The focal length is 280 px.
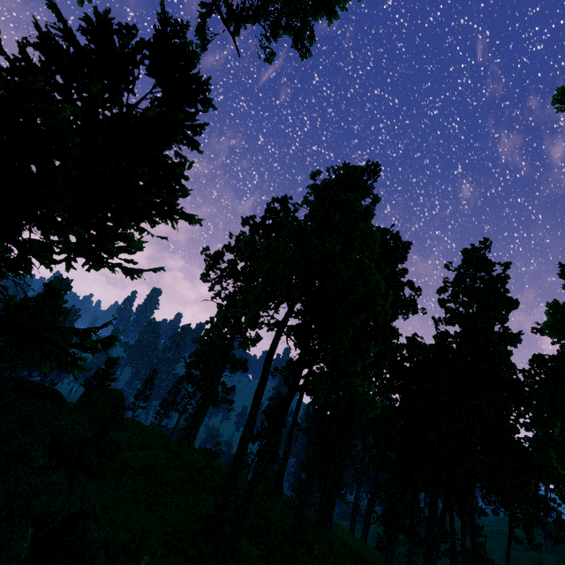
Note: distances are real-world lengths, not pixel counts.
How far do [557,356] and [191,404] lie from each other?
6836 centimetres

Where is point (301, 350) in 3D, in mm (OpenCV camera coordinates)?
(1011, 3646, 15055)

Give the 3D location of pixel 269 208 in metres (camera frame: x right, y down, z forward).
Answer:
(-1.71, -9.86, 37.78)

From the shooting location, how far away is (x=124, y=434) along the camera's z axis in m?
25.2

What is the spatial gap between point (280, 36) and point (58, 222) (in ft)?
97.1

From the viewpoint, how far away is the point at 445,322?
39.4 m

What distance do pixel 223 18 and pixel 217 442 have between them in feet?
261

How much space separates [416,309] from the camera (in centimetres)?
3962

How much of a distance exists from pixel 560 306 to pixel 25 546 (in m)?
23.0

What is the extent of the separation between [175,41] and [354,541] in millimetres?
44330

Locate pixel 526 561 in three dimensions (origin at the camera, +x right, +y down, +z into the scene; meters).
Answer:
(66.26, 75.85, 76.69)

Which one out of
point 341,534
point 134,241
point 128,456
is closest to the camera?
point 134,241

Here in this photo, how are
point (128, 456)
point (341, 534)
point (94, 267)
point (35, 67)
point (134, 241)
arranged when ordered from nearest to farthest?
point (134, 241), point (35, 67), point (94, 267), point (128, 456), point (341, 534)

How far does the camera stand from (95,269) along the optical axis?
973 cm

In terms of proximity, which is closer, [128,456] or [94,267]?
[94,267]

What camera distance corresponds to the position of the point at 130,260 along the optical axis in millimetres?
8898

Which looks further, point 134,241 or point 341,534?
point 341,534

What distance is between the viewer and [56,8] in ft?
20.3

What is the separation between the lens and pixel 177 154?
10555mm

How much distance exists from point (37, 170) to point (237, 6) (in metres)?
28.7

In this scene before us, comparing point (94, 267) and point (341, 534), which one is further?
point (341, 534)

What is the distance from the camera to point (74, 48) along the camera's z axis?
6.67 m

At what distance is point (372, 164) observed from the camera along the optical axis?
26.5m
